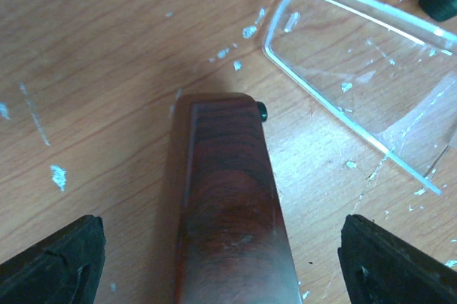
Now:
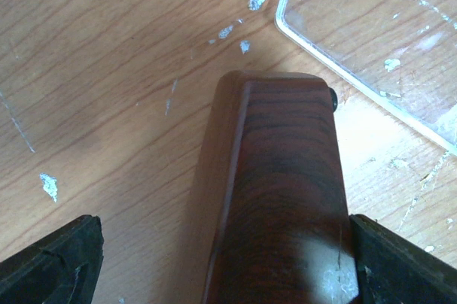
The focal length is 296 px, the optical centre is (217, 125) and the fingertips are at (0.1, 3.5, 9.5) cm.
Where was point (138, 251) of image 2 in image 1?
[134, 238]
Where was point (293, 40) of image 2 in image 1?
[275, 63]
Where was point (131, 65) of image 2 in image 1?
[144, 75]
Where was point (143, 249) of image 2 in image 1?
[138, 236]
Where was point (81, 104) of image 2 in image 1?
[97, 105]
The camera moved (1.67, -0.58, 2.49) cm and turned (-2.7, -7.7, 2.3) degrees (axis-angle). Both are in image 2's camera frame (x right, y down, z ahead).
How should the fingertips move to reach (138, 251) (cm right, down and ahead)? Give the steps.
In image 1: (134, 238)
Lens distortion: small
Without the rotation = (134, 238) rotated by (2.7, 7.7, -2.3) degrees = (181, 222)
Parallax in x = 181 - 138 = 43 px
Pixels from centre = 181 - 217 = -36 px
Depth = (focal length × move right - pixels from centre × move ahead) / parallax = (296 × 1.67 - (-36) × 2.49) / 43 = (494.32 - (-89.64)) / 43 = 583.96 / 43 = 13.6 cm
Right of the camera = (x - centre x) × depth / focal length = (138 - 217) × 13.6 / 296 = -3.6 cm
Down from the camera = (y - centre y) × depth / focal length = (251 - 125) × 13.6 / 296 = 5.8 cm
From the fingertips = (right, down, depth) - fingertips = (-3.6, 5.8, 13.6) - (0.1, 3.5, 9.5) = (-3.7, 2.3, 4.1) cm
Would the fingertips close on that exact spot? no
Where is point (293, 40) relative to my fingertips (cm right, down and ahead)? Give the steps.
In image 1: (275, 63)
Lens distortion: small
Without the rotation = (275, 63) rotated by (2.7, 7.7, -2.3) degrees = (316, 43)
Parallax in x = 316 - 293 = 23 px
Pixels from centre = 316 - 217 = 99 px
Depth = (focal length × move right - pixels from centre × move ahead) / parallax = (296 × 1.67 - 99 × 2.49) / 23 = (494.32 - 246.51) / 23 = 247.81 / 23 = 10.8 cm
Right of the camera = (x - centre x) × depth / focal length = (293 - 217) × 10.8 / 296 = 2.8 cm
Down from the camera = (y - centre y) × depth / focal length = (40 - 125) × 10.8 / 296 = -3.1 cm
From the fingertips = (right, down, depth) - fingertips = (2.8, -3.1, 10.8) - (0.1, 3.5, 9.5) = (2.7, -6.6, 1.3) cm
Would the fingertips close on that exact spot? no
